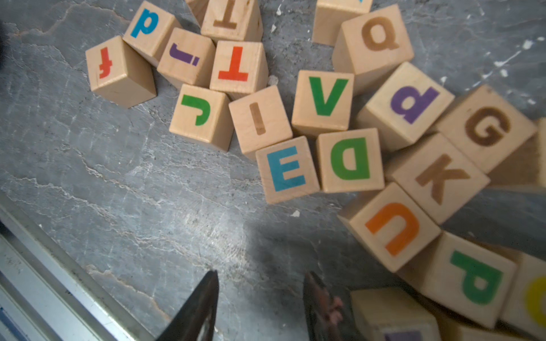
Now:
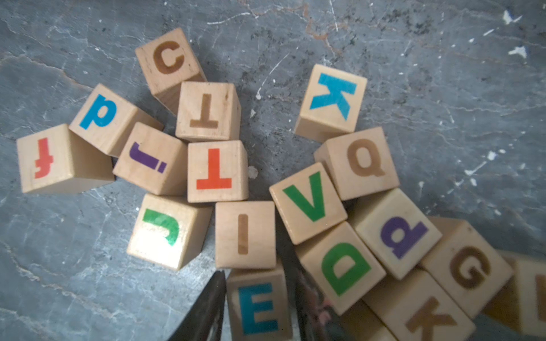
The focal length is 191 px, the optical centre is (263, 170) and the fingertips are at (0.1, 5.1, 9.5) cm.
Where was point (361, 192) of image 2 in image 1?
[375, 65]
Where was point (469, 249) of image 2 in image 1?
[488, 110]
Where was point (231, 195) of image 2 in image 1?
[245, 87]
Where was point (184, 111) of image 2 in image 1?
[210, 12]
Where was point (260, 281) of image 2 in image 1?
[286, 146]
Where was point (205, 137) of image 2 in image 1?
[224, 36]
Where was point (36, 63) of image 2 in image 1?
[94, 7]
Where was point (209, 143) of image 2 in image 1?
[235, 42]
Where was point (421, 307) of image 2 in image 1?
[432, 164]
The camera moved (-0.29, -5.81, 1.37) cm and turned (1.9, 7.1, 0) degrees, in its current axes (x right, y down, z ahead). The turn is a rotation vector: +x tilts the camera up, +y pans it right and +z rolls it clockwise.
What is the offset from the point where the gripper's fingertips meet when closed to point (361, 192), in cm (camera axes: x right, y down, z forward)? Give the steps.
Match in image 1: (375, 65)
Lens distortion: small
Without the rotation = (375, 65) rotated by (-1.9, -7.1, 0) degrees = (344, 79)
Disparity in y = 79 - 192 = -113 px
Pixels from centre = 79 - 170 = -91 px
Depth = (focal length * move down - pixels from centre * move ahead) / disparity = (191 * (-5.81) - (-91) * 1.37) / (-113) = (-1109.71 - (-124.67)) / (-113) = -985.04 / (-113) = 8.7 cm
Right of the camera = (x - centre x) * depth / focal length = (361 - 263) * 8.7 / 191 = 4.5 cm
Down from the camera = (y - centre y) * depth / focal length = (192 - 170) * 8.7 / 191 = 1.0 cm
Offset = (right, down, depth) - fingertips = (4.5, 1.0, 8.7) - (0.1, 5.1, 9.5) = (4.4, -4.1, -0.8) cm
Between the fingers? no
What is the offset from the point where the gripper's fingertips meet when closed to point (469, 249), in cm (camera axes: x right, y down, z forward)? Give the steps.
Match in image 1: (488, 110)
Lens distortion: small
Without the rotation = (488, 110) rotated by (-1.9, -7.1, 0) degrees = (437, 124)
Disparity in y = 124 - 249 = -125 px
Pixels from centre = 124 - 170 = -46 px
Depth = (focal length * move down - pixels from centre * move ahead) / disparity = (191 * (-5.81) - (-46) * 1.37) / (-125) = (-1109.71 - (-63.02)) / (-125) = -1046.69 / (-125) = 8.4 cm
Right of the camera ~ 9.1 cm
Down from the camera ~ 3.2 cm
Offset = (right, down, depth) - fingertips = (9.1, 3.2, 8.4) - (0.1, 5.1, 9.5) = (9.0, -1.9, -1.1) cm
Between the fingers? no
